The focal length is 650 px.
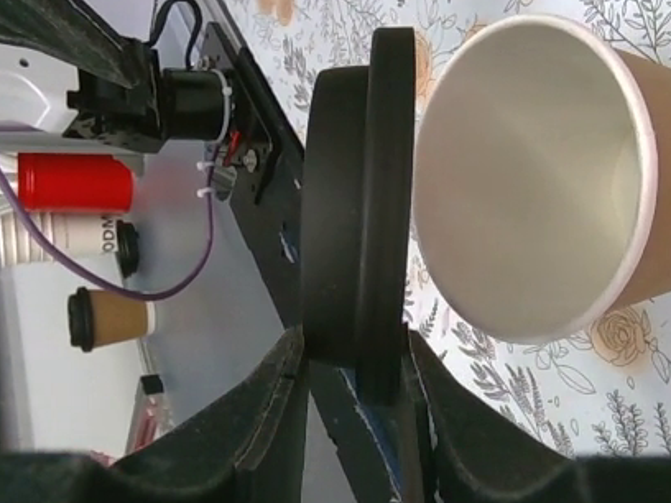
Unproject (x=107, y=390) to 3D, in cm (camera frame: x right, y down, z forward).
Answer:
(-86.6, 53.0, 248.4)

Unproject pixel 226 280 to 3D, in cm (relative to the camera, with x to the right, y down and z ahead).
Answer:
(-10.7, 2.8, 64.1)

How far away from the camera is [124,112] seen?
0.507m

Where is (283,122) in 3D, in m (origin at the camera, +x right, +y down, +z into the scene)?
(-0.041, -0.102, 0.516)

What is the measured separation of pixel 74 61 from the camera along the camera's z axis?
6.05 inches

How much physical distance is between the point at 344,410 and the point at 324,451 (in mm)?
50

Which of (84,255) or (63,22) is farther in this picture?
(84,255)

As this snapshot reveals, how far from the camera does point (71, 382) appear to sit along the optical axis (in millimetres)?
2464

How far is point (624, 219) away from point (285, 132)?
32.5 cm

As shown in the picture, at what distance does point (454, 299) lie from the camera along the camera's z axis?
194mm

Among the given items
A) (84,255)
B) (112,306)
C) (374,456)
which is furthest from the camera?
(84,255)

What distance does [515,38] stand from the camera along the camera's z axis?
174 millimetres

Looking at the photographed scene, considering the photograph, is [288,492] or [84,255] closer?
[288,492]

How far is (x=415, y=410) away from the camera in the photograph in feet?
0.334

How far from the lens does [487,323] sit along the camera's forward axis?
0.607ft

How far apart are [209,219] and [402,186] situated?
555 mm

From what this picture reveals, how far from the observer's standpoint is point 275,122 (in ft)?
1.723

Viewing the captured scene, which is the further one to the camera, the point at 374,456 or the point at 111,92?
the point at 111,92

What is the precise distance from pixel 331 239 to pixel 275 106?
42.2cm

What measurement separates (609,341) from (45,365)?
256.1 centimetres

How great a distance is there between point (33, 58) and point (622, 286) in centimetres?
45.9

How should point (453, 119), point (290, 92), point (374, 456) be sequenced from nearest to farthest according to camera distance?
point (453, 119) < point (374, 456) < point (290, 92)

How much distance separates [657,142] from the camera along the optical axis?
0.454ft
